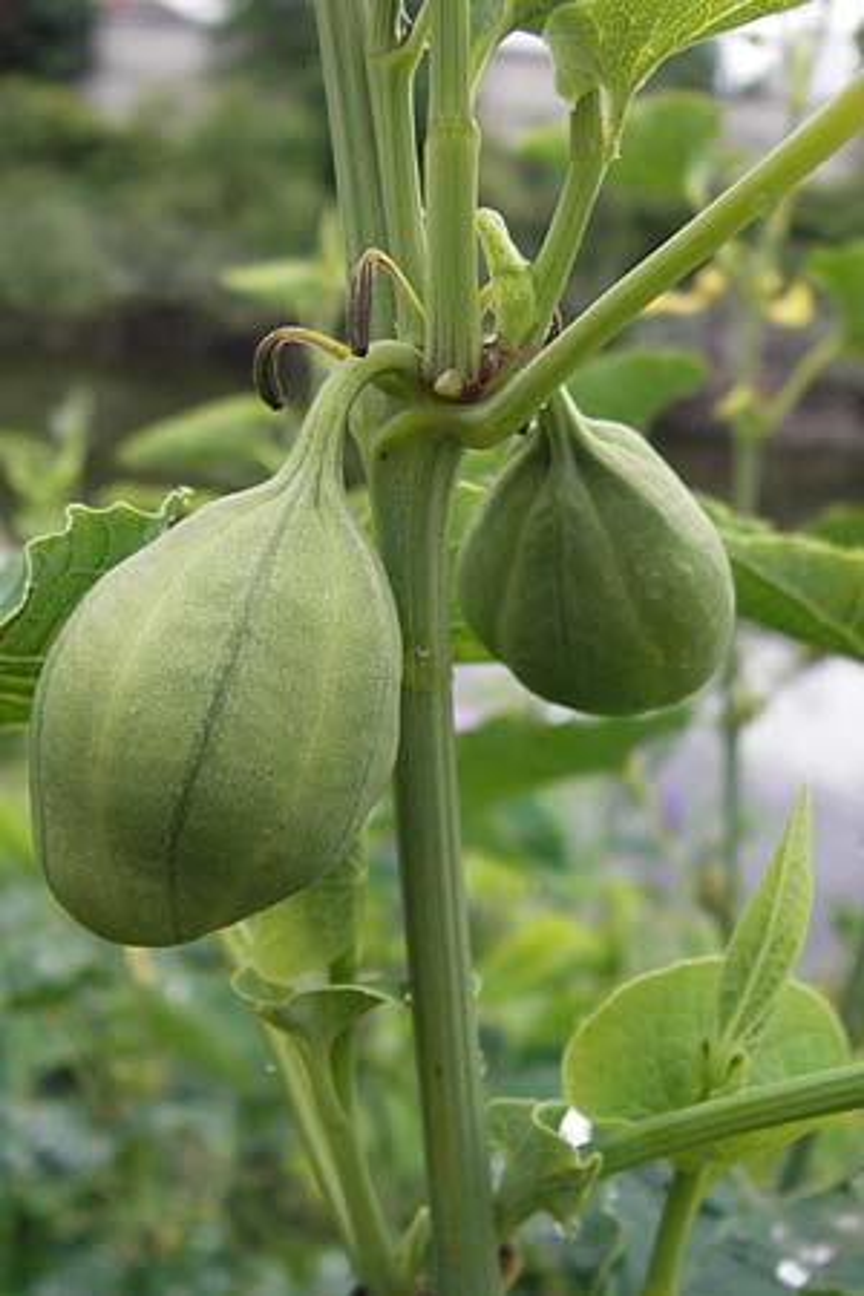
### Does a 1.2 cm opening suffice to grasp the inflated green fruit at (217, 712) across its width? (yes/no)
no

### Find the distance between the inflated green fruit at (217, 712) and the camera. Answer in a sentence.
The inflated green fruit at (217, 712) sits 22.0 cm from the camera.

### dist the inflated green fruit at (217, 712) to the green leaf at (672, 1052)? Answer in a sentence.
From the inflated green fruit at (217, 712) to the green leaf at (672, 1052) it is 8.2 cm.

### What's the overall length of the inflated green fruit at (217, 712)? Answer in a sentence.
The span of the inflated green fruit at (217, 712) along its longest direction is 4.5 cm.

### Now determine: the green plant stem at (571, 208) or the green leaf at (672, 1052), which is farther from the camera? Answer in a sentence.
Of the green plant stem at (571, 208) and the green leaf at (672, 1052), the one sitting further away is the green leaf.

